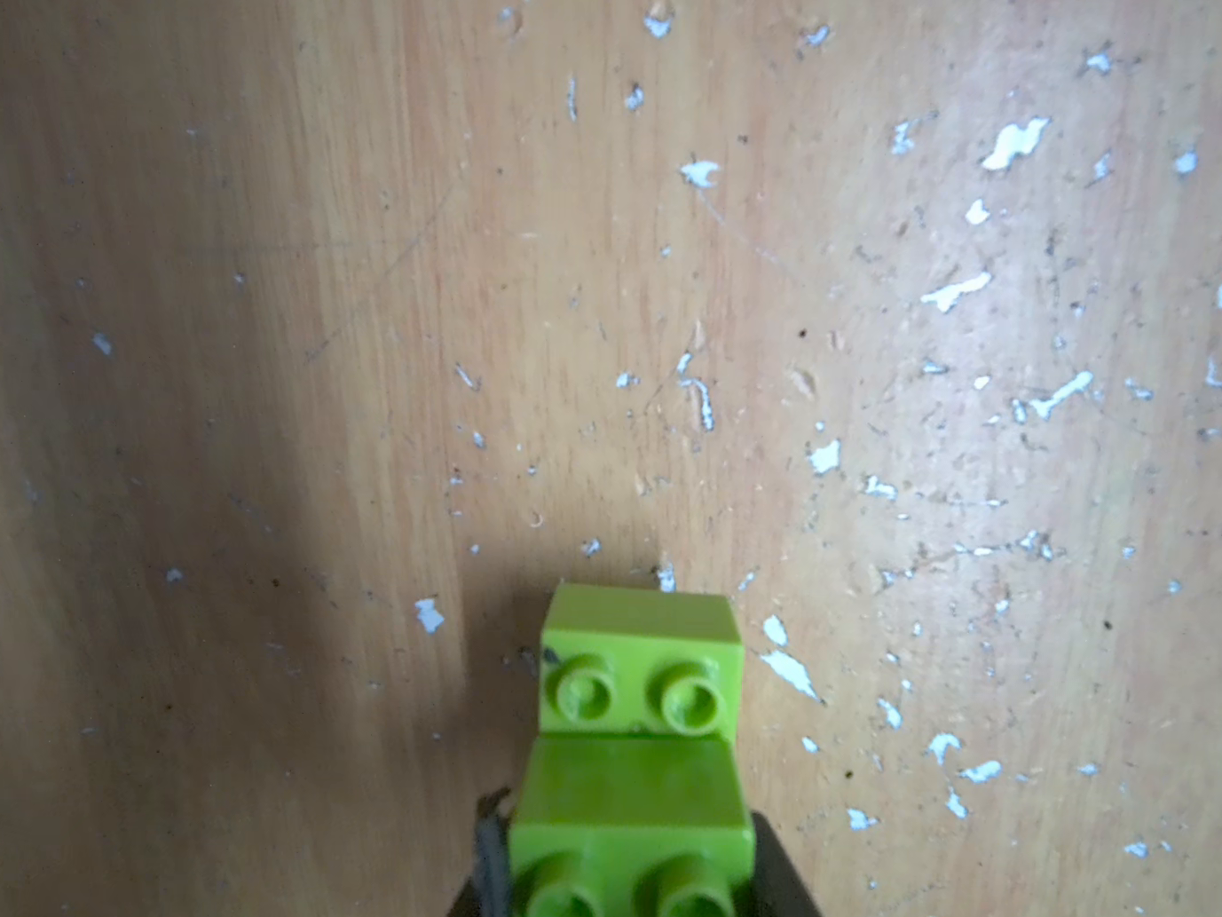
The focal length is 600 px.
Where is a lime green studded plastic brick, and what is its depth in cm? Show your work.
Position in the image: (643, 654)
Edges: (542, 657), (742, 667)
Apparent size = sqrt((742 - 542)^2 + (667 - 657)^2) = 200 px
Physical size: about 3.0 cm
Depth = focal length * physical size / apparent size = 600 * 3.0 / 200 = 9.0 cm
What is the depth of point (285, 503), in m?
0.125
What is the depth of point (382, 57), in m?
0.106
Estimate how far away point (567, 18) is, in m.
0.104
